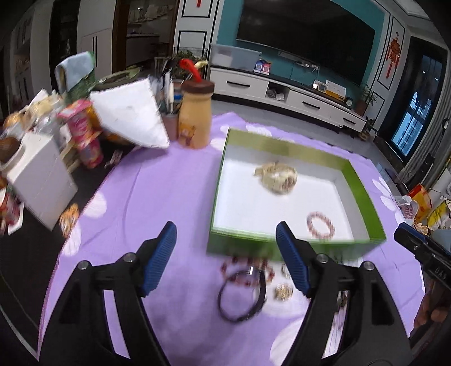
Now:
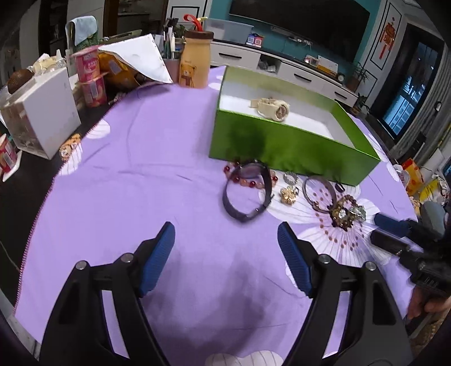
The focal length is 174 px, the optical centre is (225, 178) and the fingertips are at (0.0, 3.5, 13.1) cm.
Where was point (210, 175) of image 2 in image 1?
[206, 276]
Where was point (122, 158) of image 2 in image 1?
[119, 248]
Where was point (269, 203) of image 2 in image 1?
[263, 302]
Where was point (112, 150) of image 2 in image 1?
[109, 236]
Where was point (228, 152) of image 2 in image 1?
[225, 248]
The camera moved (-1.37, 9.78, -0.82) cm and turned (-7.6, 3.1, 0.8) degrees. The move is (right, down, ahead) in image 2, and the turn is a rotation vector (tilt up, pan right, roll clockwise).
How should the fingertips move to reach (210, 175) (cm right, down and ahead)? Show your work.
Match in image 1: (206, 276)
Lens distortion: too large to triangulate
Depth ≈ 20.9 cm
Right of the camera = (x - centre x) * depth / focal length = (210 - 225) * 20.9 / 174 = -1.8 cm
Down from the camera = (y - centre y) * depth / focal length = (175 - 178) * 20.9 / 174 = -0.4 cm
From the fingertips = (right, down, depth) - fingertips = (-1.8, -0.4, 20.9) - (0.0, 3.5, 13.1) = (-1.8, -3.9, 7.8) cm
Is that point where the fingertips would close? no
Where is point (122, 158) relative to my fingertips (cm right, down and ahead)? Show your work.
Match in image 1: (119, 248)
Lens distortion: too large to triangulate
Depth ≈ 19.6 cm
Right of the camera ≈ -13.4 cm
Down from the camera ≈ -2.5 cm
From the fingertips = (right, down, depth) - fingertips = (-13.4, -2.5, 19.6) - (0.0, 3.5, 13.1) = (-13.4, -6.0, 6.5) cm
Is that point where the fingertips would close? no
